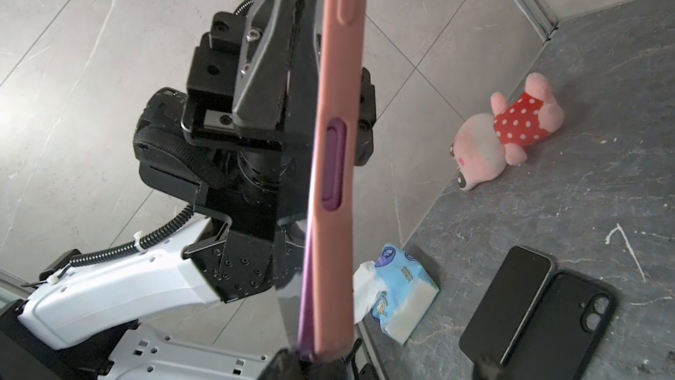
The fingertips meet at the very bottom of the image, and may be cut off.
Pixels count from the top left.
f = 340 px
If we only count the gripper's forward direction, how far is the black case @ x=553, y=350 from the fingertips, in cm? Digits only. 17.4
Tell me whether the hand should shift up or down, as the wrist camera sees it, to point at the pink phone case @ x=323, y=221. up
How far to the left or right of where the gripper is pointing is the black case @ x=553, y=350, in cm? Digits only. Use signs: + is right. +16.7
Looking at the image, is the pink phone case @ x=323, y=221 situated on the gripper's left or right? left
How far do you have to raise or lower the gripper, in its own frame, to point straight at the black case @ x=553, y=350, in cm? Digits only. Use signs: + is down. +22.2
